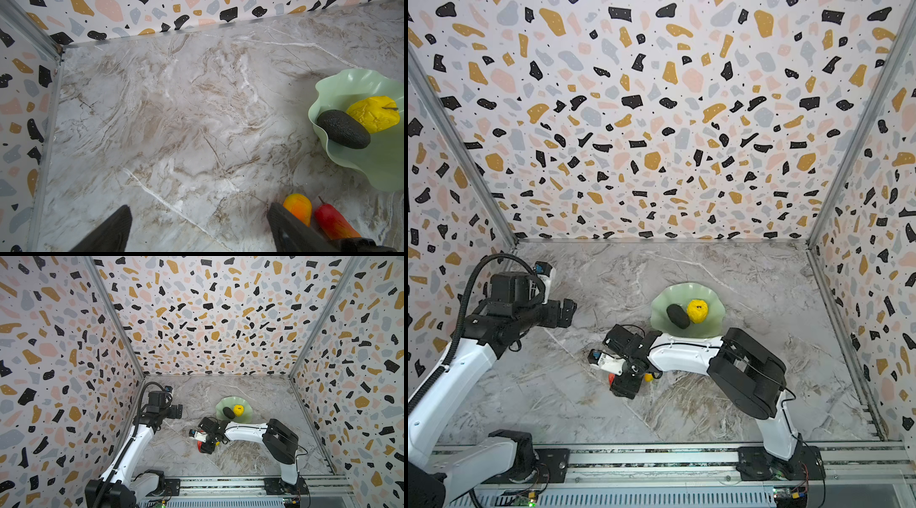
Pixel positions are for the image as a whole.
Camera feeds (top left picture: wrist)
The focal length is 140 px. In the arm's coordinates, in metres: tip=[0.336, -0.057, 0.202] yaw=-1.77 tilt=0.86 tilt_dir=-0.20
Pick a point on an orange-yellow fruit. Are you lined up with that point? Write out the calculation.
Orange-yellow fruit: pixel (298, 208)
Spot straight below the gripper: (199, 199)
Error right in the picture ≈ 0.167 m
Error up in the picture ≈ -0.014 m
Picture right, in the arm's axes = (cos(yaw), sin(yaw)) = (cos(-1.77), sin(-1.77)) = (-0.198, -0.980)
Picture up, in the arm's axes = (-sin(yaw), cos(yaw)) = (0.980, -0.198)
Move = error right × picture right + error up × picture up = 0.167 × (-0.198, -0.980) + (-0.014) × (0.980, -0.198) = (-0.047, -0.161) m
New position = tip + move = (0.336, -0.057) + (-0.047, -0.161) = (0.289, -0.218) m
Length of the move = √((-0.047)² + (-0.161)²) = 0.168 m
Lined up (within 0.02 m)? 0.168 ≥ 0.02, so no
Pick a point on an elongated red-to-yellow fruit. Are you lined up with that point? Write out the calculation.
Elongated red-to-yellow fruit: pixel (334, 222)
Spot straight below the gripper: (199, 199)
Error right in the picture ≈ 0.223 m
Error up in the picture ≈ -0.035 m
Picture right, in the arm's axes = (cos(yaw), sin(yaw)) = (cos(-1.77), sin(-1.77)) = (-0.198, -0.980)
Picture up, in the arm's axes = (-sin(yaw), cos(yaw)) = (0.980, -0.198)
Move = error right × picture right + error up × picture up = 0.223 × (-0.198, -0.980) + (-0.035) × (0.980, -0.198) = (-0.078, -0.212) m
New position = tip + move = (0.336, -0.057) + (-0.078, -0.212) = (0.258, -0.269) m
Length of the move = √((-0.078)² + (-0.212)²) = 0.226 m
Lined up (within 0.02 m)? 0.226 ≥ 0.02, so no
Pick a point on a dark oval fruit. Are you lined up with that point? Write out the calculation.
Dark oval fruit: pixel (343, 128)
Spot straight below the gripper: (199, 199)
Error right in the picture ≈ 0.277 m
Error up in the picture ≈ 0.113 m
Picture right, in the arm's axes = (cos(yaw), sin(yaw)) = (cos(-1.77), sin(-1.77)) = (-0.198, -0.980)
Picture up, in the arm's axes = (-sin(yaw), cos(yaw)) = (0.980, -0.198)
Move = error right × picture right + error up × picture up = 0.277 × (-0.198, -0.980) + 0.113 × (0.980, -0.198) = (0.056, -0.294) m
New position = tip + move = (0.336, -0.057) + (0.056, -0.294) = (0.392, -0.351) m
Length of the move = √(0.056² + (-0.294)²) = 0.299 m
Lined up (within 0.02 m)? 0.299 ≥ 0.02, so no
